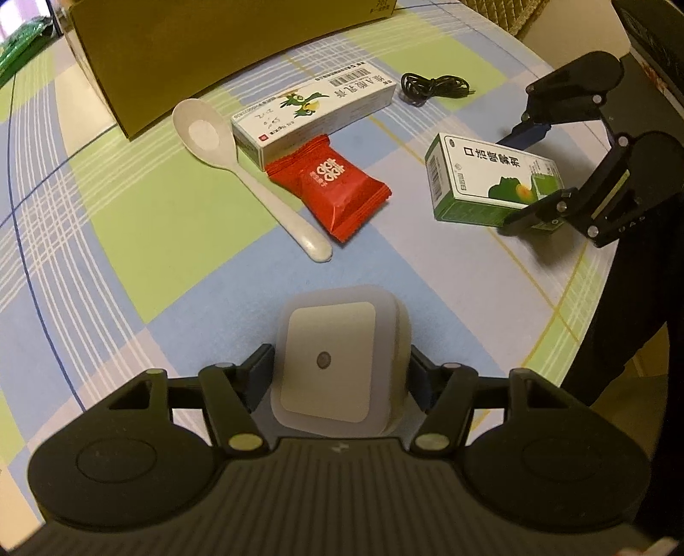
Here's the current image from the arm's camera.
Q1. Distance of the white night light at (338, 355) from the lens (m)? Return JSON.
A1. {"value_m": 0.126}

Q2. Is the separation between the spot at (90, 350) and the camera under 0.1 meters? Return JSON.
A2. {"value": false}

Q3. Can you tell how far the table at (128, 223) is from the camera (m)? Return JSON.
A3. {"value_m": 0.176}

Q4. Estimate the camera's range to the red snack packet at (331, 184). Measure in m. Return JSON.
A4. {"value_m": 0.179}

